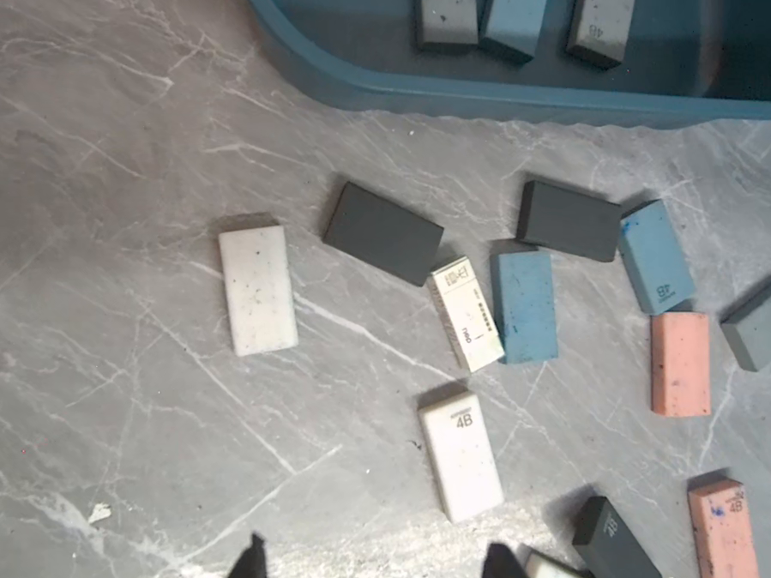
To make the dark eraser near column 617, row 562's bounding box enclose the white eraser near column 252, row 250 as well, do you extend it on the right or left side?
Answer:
left
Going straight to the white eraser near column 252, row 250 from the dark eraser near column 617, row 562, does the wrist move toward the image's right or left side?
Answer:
left
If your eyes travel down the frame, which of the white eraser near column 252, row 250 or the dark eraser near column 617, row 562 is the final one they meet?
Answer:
the dark eraser
